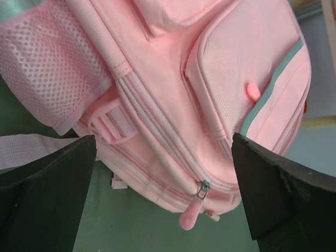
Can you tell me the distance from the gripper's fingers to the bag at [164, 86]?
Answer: 1.6 inches
